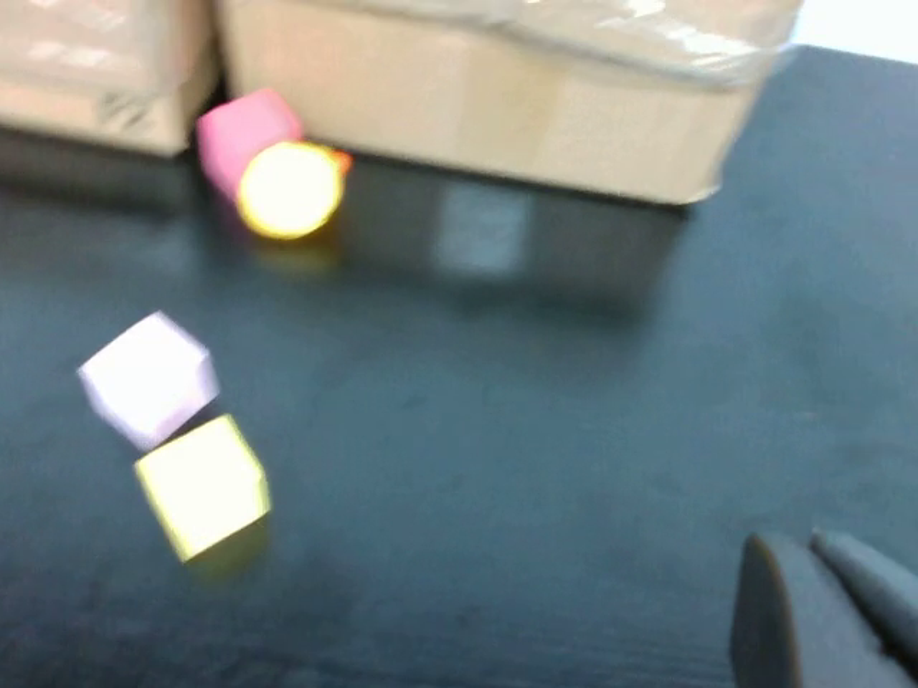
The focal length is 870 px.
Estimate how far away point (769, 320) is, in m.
0.479
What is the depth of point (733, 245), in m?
0.507
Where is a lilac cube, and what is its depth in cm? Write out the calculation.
Location: (151, 379)
Endpoints: (116, 340), (186, 422)
Apparent span = √((186 - 116)² + (422 - 340)²) = 108 px
True span ≈ 4.8 cm
Distance = focal length × true span / apparent span = 870 × 4.8 / 108 = 38.7 cm
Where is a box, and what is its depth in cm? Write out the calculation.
Location: (451, 92)
Endpoints: (224, 37), (741, 126)
Apparent span = √((741 - 224)² + (126 - 37)²) = 525 px
True span ≈ 27.9 cm
Distance = focal length × true span / apparent span = 870 × 27.9 / 525 = 46.2 cm
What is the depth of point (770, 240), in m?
0.513
